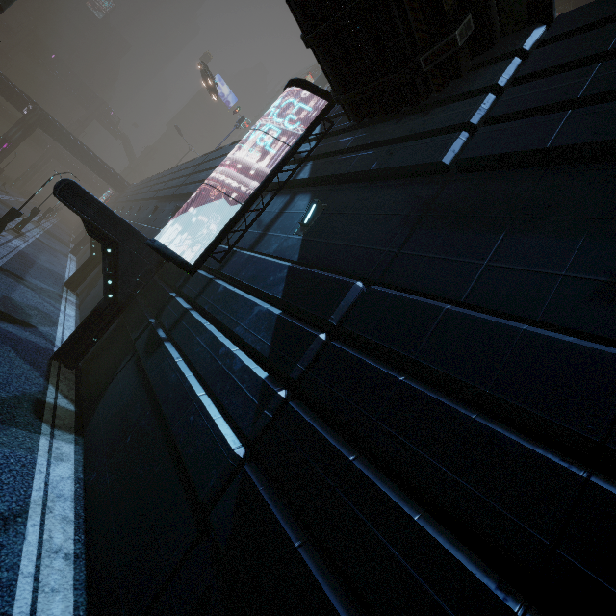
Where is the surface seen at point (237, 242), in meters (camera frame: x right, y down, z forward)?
(-1.84, -1.72, 8.02)

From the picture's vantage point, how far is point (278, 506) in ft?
10.7

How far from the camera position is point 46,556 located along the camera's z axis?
14.9 ft

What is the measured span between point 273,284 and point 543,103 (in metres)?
4.86

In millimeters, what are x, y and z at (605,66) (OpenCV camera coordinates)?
(3884, -3143, 4016)

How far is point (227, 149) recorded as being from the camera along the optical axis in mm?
16500

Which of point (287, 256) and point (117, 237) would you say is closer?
point (287, 256)

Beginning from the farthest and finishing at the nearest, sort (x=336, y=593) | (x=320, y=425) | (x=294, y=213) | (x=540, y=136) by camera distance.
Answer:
(x=294, y=213), (x=540, y=136), (x=320, y=425), (x=336, y=593)

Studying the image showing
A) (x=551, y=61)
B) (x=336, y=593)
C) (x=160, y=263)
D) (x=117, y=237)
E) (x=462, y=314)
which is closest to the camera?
(x=336, y=593)

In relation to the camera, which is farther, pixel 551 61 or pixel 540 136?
pixel 551 61

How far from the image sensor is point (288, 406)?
3912 mm

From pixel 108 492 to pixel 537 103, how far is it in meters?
9.32

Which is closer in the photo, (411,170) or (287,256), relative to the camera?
(411,170)

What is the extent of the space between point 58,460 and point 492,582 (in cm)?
779

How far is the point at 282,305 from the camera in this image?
17.7 ft

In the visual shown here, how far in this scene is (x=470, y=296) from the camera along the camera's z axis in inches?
139

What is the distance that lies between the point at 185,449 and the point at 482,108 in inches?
286

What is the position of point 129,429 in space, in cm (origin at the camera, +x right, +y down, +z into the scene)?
(-367, 250, 633)

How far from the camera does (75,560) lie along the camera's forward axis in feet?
15.7

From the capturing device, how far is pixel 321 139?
8.70m

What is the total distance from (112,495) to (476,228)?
23.8 feet

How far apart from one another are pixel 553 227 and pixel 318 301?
3.00m

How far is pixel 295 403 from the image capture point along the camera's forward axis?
393 cm
